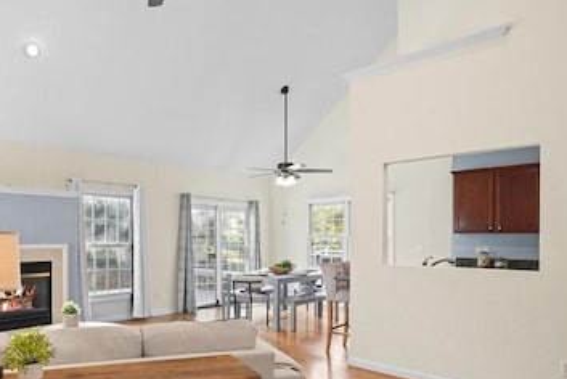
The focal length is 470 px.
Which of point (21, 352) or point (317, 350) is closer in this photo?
point (21, 352)

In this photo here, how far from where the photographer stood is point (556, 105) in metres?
3.90

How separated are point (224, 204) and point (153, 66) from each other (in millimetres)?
3461

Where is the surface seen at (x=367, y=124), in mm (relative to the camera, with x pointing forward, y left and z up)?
(4866, -752, 603)

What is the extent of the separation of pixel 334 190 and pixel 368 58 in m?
2.23

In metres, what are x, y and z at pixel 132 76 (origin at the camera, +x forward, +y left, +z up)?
(5.60, 1.84, 1.37)

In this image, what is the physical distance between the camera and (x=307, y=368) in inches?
178

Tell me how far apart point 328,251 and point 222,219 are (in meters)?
2.01

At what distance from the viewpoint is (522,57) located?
407 cm

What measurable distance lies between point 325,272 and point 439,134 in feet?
7.10

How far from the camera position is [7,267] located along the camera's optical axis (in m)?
1.65

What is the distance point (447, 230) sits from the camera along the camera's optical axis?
6844mm

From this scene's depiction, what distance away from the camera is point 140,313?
673 cm

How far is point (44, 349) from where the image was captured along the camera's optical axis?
1604 millimetres

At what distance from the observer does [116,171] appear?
6700 millimetres

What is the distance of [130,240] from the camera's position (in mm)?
6898

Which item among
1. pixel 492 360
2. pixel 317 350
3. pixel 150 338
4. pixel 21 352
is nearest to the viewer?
pixel 21 352

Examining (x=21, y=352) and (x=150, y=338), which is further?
(x=150, y=338)

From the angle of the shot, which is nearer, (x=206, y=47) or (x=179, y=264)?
(x=206, y=47)

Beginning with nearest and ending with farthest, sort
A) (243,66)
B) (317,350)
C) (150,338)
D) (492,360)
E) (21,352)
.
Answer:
(21,352), (150,338), (492,360), (317,350), (243,66)

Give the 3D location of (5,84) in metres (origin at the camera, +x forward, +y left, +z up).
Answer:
(4.80, 3.03, 1.17)

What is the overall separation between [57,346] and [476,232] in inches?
210

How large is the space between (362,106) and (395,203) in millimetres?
2779
